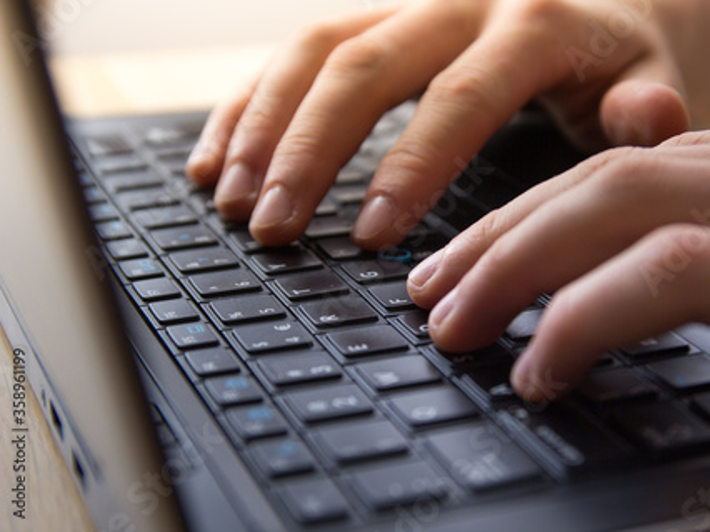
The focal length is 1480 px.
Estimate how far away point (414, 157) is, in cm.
31.5
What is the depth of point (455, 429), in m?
0.230
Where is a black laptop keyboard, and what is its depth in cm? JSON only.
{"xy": [375, 354], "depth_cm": 25.0}
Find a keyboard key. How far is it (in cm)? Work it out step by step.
Location: (482, 457)
Endpoints: (429, 441), (539, 474)
Apparent size = √((539 − 429)² + (474 − 441)²) = 115 px
Real size ≈ 1.7 cm
Depth = focal length × real size / apparent size = 1480 × 1.7 / 115 = 21.9 cm
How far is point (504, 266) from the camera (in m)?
0.250
